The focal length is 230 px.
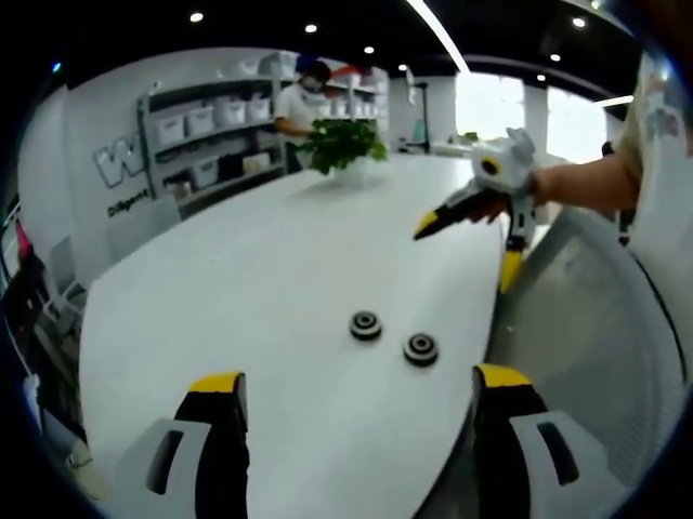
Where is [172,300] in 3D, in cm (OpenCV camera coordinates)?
(-39.5, 7.5, 38.2)

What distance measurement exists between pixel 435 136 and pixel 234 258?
549.9 centimetres

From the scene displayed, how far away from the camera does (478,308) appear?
0.312 meters

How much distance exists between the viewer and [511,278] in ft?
0.660

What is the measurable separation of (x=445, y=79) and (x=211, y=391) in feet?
20.038

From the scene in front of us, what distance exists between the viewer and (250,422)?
0.195 m

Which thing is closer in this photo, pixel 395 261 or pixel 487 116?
pixel 395 261

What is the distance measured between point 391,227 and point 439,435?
472mm

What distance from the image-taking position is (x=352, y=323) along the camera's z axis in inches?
11.49

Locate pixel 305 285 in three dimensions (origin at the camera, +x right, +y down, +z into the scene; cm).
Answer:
(-8.5, 3.6, 39.5)

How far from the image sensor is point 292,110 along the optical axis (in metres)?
1.452

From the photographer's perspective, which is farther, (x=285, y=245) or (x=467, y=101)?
(x=467, y=101)

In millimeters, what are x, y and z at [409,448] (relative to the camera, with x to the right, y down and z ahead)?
(54, 178, 167)

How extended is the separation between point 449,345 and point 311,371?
0.178 meters

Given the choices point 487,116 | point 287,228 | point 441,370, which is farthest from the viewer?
point 487,116

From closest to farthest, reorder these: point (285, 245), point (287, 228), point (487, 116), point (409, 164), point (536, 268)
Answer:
1. point (536, 268)
2. point (285, 245)
3. point (287, 228)
4. point (409, 164)
5. point (487, 116)

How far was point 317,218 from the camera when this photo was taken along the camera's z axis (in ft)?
2.133

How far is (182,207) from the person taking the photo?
195.5 cm

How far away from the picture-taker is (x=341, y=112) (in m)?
3.022

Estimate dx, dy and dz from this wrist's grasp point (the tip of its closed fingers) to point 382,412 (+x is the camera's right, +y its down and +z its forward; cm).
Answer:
(2.6, 9.6, 9.0)

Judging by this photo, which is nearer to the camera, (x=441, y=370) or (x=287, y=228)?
(x=441, y=370)

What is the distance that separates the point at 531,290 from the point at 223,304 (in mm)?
518

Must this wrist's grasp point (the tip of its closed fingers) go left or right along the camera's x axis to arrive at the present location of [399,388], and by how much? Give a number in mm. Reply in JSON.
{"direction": "right", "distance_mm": 46}

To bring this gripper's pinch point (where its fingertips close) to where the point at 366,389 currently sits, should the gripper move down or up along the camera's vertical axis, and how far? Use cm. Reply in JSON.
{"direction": "down", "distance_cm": 8.0}

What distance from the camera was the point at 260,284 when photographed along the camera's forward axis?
1.342ft

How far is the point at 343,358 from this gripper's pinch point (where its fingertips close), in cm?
16.4

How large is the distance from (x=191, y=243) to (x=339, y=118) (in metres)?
3.293
